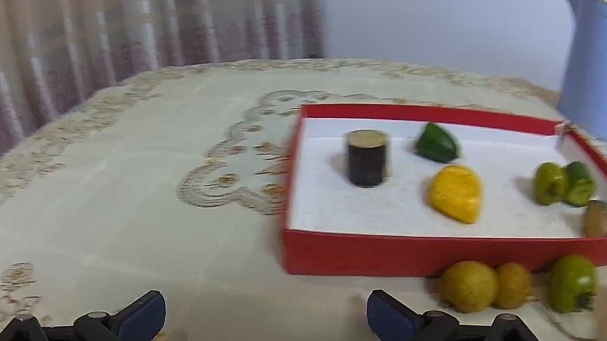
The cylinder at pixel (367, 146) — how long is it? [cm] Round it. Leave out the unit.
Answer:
4
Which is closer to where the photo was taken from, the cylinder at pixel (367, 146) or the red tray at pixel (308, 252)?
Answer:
red tray
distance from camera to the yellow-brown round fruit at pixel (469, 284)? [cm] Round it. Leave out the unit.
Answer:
14
